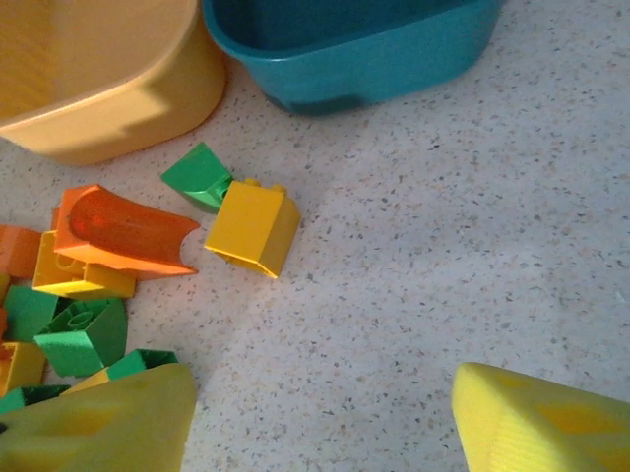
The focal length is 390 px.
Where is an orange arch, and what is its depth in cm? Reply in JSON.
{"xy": [118, 232], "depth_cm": 19.8}
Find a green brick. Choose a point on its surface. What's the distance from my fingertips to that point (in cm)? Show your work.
Where the fingertips would meet: at (322, 382), depth: about 9.3 cm
Green brick: at (200, 177), depth: about 20.7 cm
Ahead = object depth - fingertip depth = 20.7 - 9.3 = 11.4 cm
Right of the fingertips: about -6.4 cm
Down from the fingertips: about -6.8 cm
Straight-line distance = sqrt(ahead^2 + right^2 + down^2) = sqrt(11.4^2 + (-6.4)^2 + (-6.8)^2) = 14.7 cm
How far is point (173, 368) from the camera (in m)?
0.086
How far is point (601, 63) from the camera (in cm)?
21.2
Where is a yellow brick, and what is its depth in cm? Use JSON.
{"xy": [252, 229], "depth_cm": 19.0}
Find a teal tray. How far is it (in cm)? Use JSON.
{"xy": [345, 48], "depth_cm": 17.7}
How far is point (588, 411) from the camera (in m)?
0.068
